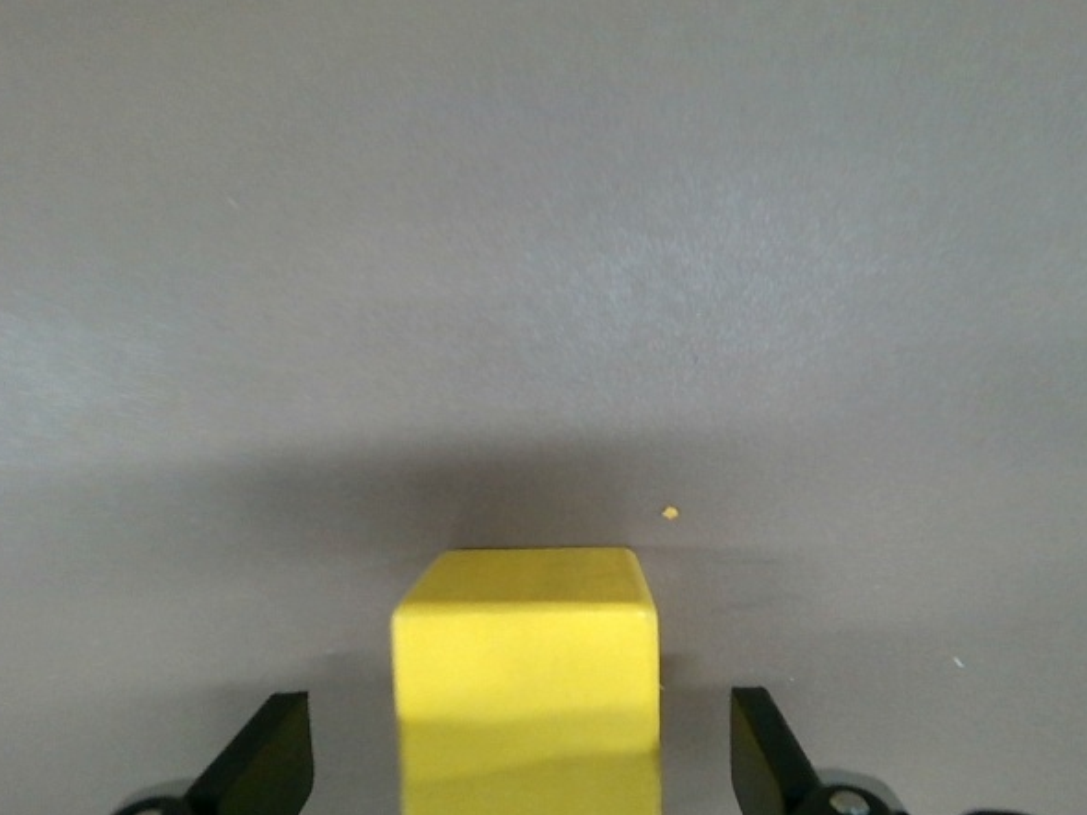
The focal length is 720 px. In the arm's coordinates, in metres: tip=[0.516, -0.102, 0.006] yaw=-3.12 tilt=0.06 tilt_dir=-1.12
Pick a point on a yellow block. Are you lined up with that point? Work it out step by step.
Yellow block: at (524, 648)
Going straight down, the gripper lands at: (521, 703)
Offset right in the picture ≈ 0.004 m
Offset up in the picture ≈ 0.025 m
Picture right, in the arm's axes = (cos(yaw), sin(yaw)) = (cos(-3.12), sin(-3.12)) = (-1.000, -0.022)
Picture up, in the arm's axes = (-sin(yaw), cos(yaw)) = (0.022, -1.000)
Move = offset right * picture right + offset up * picture up = 0.004 * (-1.000, -0.022) + 0.025 * (0.022, -1.000) = (-0.003, -0.025) m
New position = tip + move = (0.516, -0.102) + (-0.003, -0.025) = (0.513, -0.127) m
Length of the move = sqrt((-0.003)^2 + (-0.025)^2) = 0.025 m
Lined up (within 0.02 m)? 0.025 >= 0.02, so no
